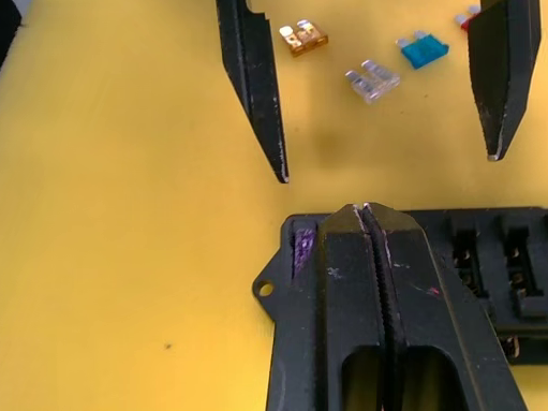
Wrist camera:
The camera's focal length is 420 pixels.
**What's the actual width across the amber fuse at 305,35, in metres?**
Roughly 0.017 metres.

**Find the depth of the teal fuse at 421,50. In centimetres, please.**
Roughly 18.8 centimetres.

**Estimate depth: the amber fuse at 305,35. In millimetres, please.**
Roughly 191 millimetres.

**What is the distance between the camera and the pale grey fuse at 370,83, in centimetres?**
Roughly 18.3 centimetres.

